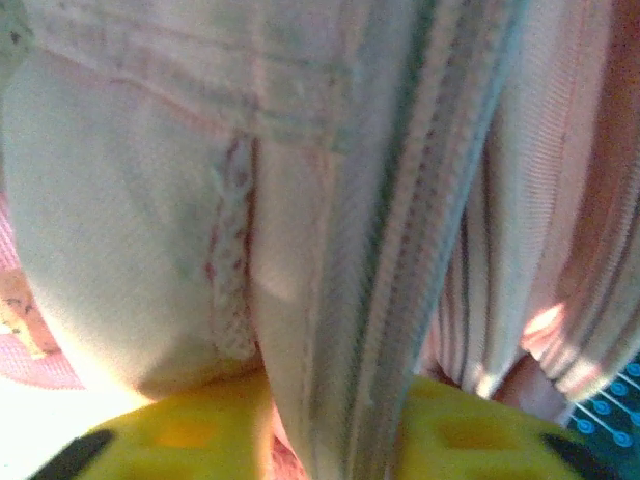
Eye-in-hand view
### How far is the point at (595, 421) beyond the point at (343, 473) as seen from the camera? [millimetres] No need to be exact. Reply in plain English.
Approximately 504 millimetres.

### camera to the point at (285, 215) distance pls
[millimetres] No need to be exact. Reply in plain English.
I'd say 62 millimetres.

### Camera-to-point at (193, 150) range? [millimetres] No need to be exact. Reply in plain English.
It's roughly 60 millimetres from the lens.

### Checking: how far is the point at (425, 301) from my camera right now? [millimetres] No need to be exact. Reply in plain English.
Roughly 63 millimetres from the viewpoint.

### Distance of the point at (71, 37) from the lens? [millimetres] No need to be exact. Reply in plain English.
It's roughly 65 millimetres from the lens.

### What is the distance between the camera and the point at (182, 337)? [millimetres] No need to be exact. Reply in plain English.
Looks like 70 millimetres.

